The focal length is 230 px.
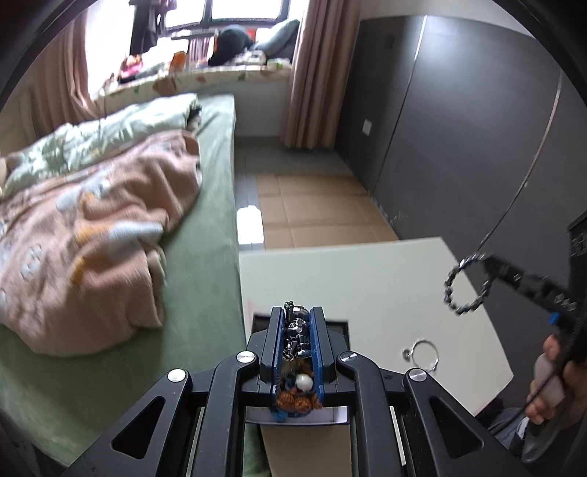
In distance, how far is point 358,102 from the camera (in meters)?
1.250

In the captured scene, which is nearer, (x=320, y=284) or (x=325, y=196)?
(x=320, y=284)

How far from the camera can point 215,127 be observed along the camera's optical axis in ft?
2.403

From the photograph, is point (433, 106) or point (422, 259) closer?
point (422, 259)

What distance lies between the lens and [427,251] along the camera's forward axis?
0.409 m

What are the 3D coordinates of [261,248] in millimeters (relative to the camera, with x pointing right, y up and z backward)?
(-144, 27, -955)

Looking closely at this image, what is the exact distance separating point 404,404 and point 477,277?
84.4 cm

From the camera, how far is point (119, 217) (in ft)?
0.889

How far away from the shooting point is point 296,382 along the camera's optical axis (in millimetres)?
207

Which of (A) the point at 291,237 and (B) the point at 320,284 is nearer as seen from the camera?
(B) the point at 320,284

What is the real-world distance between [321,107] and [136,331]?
163.3 centimetres

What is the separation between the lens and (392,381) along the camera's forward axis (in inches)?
2.73

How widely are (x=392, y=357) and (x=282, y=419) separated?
167 millimetres

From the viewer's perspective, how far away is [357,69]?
1132 millimetres

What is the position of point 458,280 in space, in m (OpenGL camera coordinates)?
(0.329, -0.051, -0.368)

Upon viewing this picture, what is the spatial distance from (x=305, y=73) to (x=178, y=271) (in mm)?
1455

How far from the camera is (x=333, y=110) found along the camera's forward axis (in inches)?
54.41

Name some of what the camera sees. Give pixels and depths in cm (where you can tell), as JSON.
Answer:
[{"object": "thin silver ring", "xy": [423, 352]}, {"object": "silver chain necklace", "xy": [298, 332]}, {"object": "black jewelry box", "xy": [339, 325]}, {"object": "pink blanket", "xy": [91, 227]}, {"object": "bracelet", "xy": [463, 288]}, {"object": "dark wall panel", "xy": [458, 128], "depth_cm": 59.9}]
